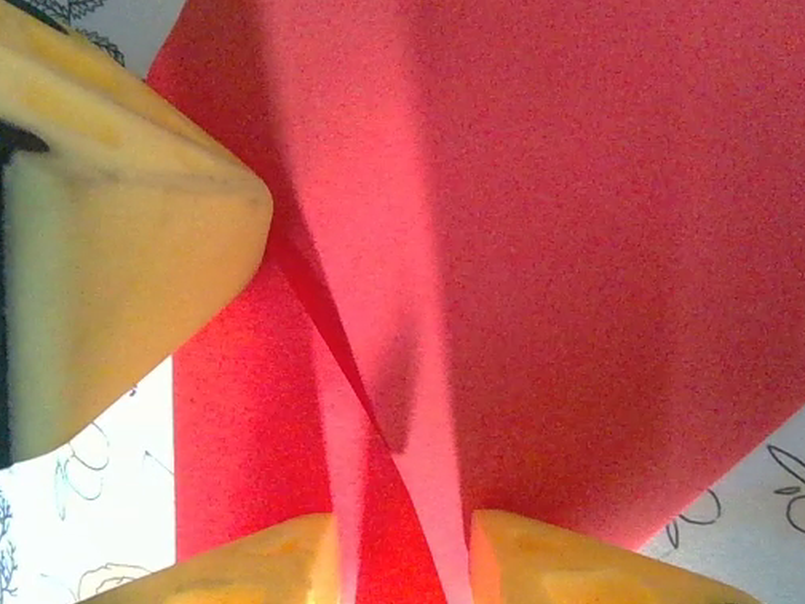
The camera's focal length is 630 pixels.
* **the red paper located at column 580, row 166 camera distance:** 78 millimeters
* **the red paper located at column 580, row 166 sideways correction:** 22 millimeters right
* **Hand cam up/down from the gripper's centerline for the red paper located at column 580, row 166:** Up
